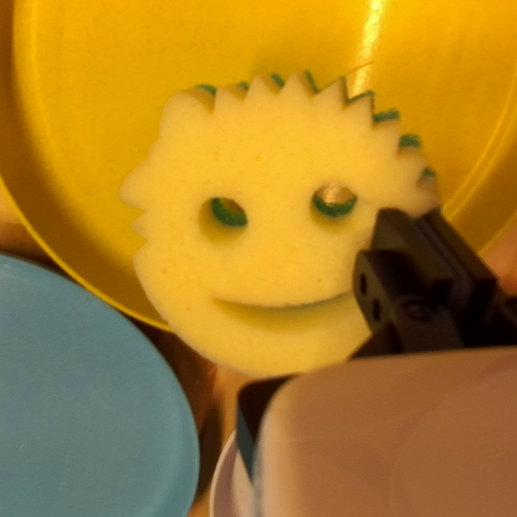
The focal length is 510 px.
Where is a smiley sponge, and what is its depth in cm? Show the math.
Location: (274, 169)
Endpoints: (197, 349), (341, 80)
Span in pixels = sqrt((341 - 197)^2 + (349 - 80)^2) = 305 px
Physical span ≈ 9.4 cm
Depth = focal length * physical span / span in pixels = 510 * 9.4 / 305 = 15.7 cm
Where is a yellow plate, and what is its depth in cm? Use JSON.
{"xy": [478, 63], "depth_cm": 22.2}
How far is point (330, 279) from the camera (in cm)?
15.8
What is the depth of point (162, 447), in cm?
29.9
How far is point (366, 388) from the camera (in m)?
0.07
